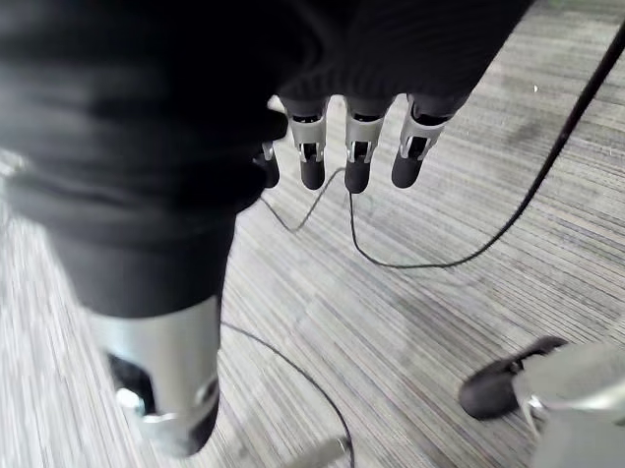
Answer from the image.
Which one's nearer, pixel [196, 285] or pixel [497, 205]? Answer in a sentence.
It's pixel [196, 285].

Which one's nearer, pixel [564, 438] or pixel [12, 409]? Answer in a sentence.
It's pixel [564, 438].

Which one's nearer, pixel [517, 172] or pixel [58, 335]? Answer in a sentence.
It's pixel [517, 172].

